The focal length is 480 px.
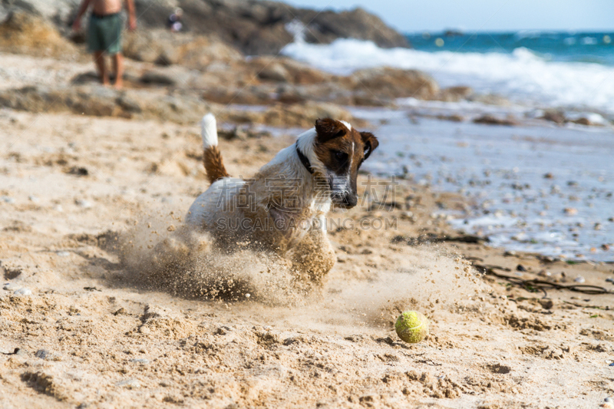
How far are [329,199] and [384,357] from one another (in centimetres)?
164

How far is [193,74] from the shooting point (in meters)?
20.7

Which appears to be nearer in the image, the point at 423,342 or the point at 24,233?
the point at 423,342

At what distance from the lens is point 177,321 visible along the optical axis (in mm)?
3557

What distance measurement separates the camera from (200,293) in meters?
4.32

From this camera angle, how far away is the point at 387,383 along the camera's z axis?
9.82 ft

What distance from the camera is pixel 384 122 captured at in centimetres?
1524

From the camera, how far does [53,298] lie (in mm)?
3773

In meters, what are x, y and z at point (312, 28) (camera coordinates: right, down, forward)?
(0.62, -18.85, 51.91)

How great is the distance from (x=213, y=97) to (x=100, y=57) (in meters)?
5.31

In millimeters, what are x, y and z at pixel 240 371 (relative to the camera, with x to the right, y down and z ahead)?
(-412, 1039, 3004)

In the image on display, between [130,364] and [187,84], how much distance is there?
17.2 m

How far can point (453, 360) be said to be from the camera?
342 centimetres

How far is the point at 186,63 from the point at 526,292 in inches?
882

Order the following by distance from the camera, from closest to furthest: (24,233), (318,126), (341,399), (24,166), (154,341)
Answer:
(341,399), (154,341), (318,126), (24,233), (24,166)

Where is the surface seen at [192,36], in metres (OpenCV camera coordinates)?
(-6.67, -9.76, 28.11)

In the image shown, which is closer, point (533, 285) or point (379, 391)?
point (379, 391)

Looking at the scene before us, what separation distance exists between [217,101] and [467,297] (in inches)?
540

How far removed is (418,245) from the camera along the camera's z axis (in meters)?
5.52

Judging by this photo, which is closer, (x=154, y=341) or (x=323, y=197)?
(x=154, y=341)

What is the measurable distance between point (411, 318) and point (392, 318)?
0.46 metres

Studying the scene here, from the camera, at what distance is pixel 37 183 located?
6.43 metres

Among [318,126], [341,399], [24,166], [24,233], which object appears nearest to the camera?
[341,399]
